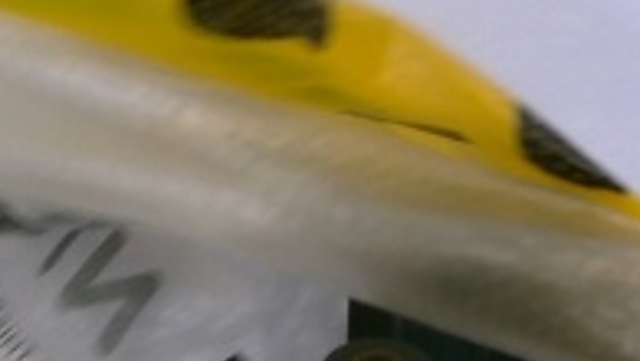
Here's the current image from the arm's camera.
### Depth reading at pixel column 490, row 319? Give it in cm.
8.4 centimetres.

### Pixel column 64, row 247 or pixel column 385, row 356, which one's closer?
Pixel column 385, row 356.

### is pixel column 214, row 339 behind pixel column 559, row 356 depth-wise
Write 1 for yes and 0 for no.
1

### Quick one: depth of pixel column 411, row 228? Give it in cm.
9.3 centimetres.

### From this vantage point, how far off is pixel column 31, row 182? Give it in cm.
11.1 centimetres.

